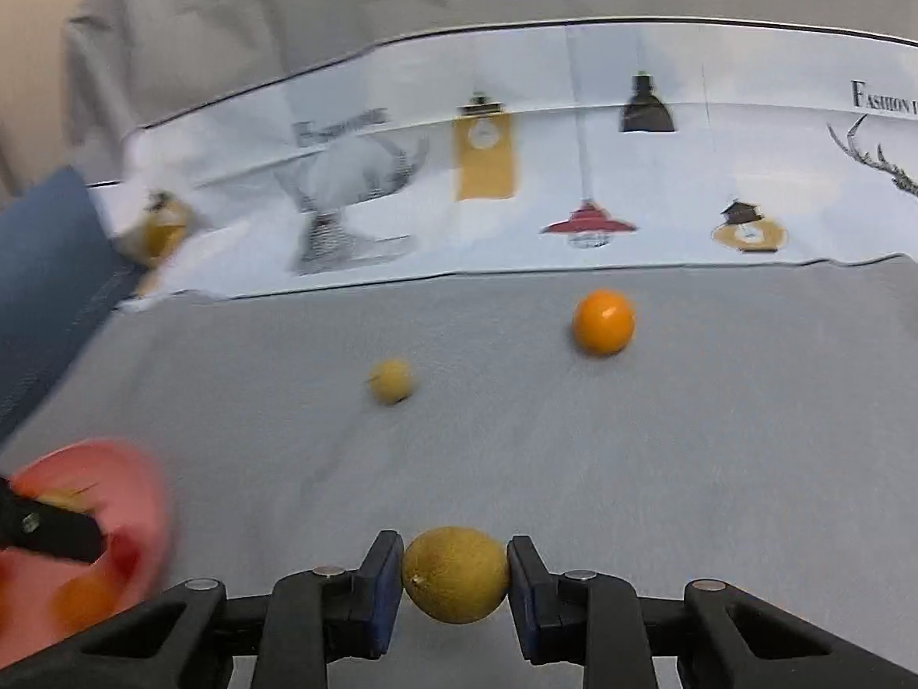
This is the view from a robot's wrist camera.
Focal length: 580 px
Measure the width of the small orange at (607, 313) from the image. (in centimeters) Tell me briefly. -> About 3.8 cm.
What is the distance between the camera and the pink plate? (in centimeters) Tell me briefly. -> Around 31.9 cm.
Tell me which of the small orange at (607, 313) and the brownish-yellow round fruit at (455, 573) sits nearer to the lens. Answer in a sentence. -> The brownish-yellow round fruit is nearer the lens.
